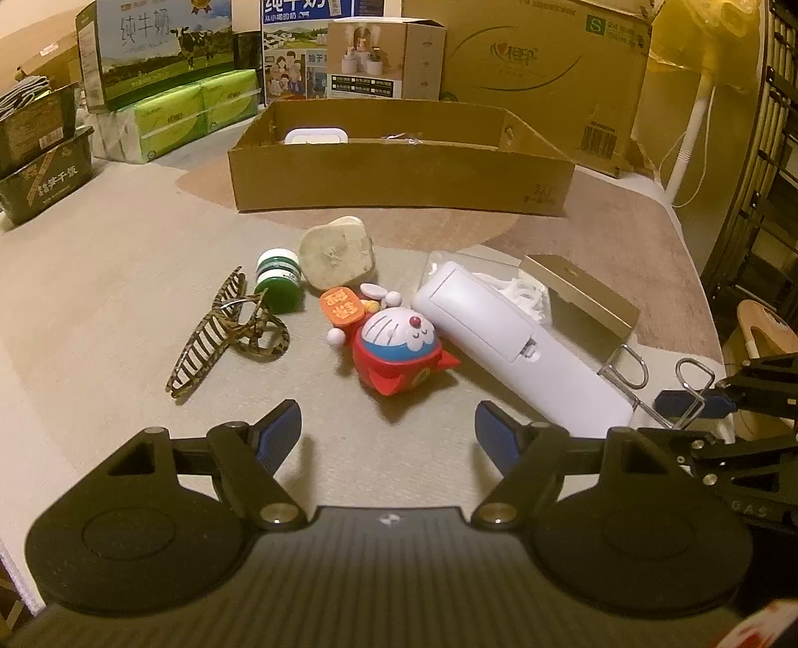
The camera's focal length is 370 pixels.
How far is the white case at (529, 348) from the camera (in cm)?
19.6
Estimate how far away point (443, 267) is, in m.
0.201
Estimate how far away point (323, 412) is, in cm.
18.9
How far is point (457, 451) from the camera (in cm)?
17.7
